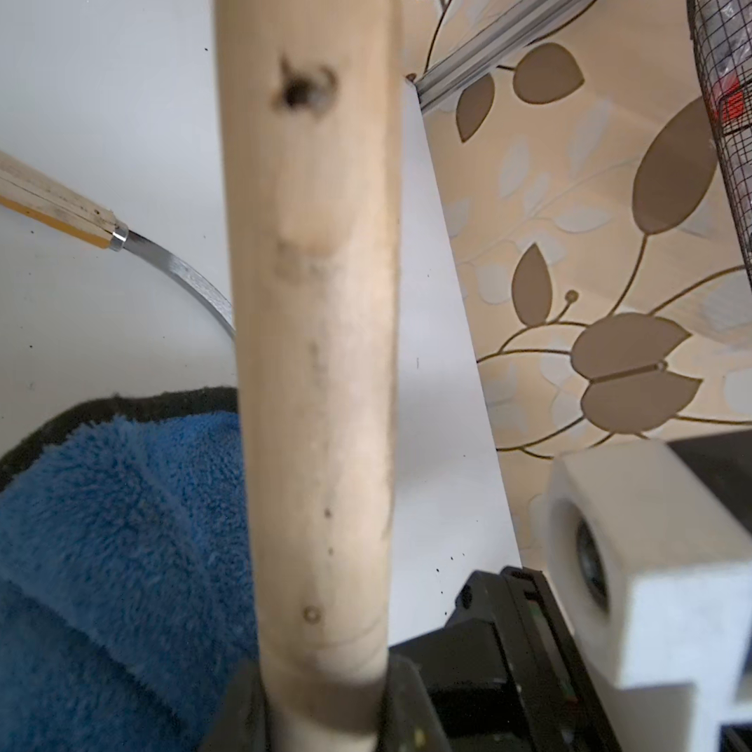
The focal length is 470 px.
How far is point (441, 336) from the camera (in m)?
0.612
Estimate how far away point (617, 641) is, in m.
0.081
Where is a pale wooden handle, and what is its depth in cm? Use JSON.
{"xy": [310, 68], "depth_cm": 4.5}
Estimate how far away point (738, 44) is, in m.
0.456
